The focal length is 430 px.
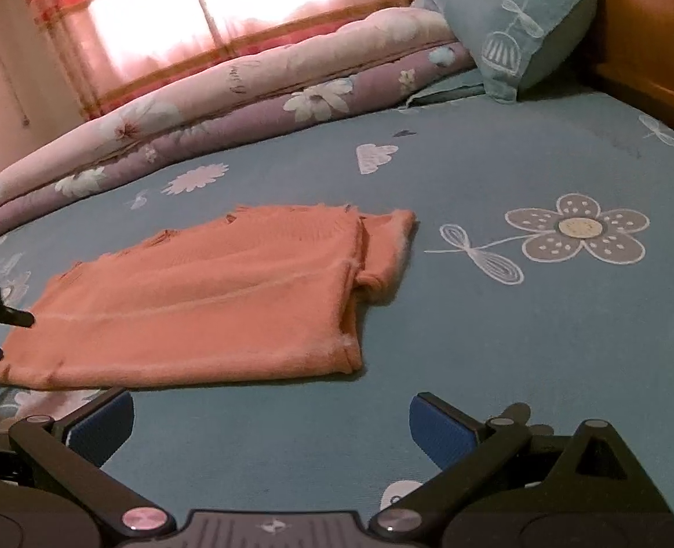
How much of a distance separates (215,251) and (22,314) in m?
0.241

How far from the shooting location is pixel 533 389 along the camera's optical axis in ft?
0.854

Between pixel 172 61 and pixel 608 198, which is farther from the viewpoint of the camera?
pixel 172 61

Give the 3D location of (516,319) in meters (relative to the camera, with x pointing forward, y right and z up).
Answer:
(0.317, 0.142, -0.034)

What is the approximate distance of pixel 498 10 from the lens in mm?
716

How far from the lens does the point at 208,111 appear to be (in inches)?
38.39

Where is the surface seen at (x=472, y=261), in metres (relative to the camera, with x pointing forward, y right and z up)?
(0.395, 0.129, 0.013)

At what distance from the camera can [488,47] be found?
756 millimetres

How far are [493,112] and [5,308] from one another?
0.823m

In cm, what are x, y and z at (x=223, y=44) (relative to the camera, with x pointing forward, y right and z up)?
(212.2, -59.2, 129.9)

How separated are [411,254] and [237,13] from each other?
2.235 metres

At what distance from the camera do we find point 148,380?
0.353m

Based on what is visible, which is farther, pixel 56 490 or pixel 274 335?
pixel 274 335

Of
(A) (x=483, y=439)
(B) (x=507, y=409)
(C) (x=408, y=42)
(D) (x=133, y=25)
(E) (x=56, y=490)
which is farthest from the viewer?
(D) (x=133, y=25)

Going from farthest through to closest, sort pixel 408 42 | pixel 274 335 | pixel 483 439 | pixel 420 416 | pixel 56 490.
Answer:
pixel 408 42 → pixel 274 335 → pixel 420 416 → pixel 483 439 → pixel 56 490

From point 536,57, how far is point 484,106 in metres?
0.156

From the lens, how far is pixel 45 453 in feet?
0.209

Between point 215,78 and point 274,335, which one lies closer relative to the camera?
point 274,335

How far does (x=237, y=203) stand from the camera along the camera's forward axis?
0.665m

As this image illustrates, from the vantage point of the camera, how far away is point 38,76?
6.983 feet

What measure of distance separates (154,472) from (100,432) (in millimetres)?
212

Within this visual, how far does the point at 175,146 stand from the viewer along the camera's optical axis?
1.009 m

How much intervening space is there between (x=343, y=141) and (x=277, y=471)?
2.162 feet
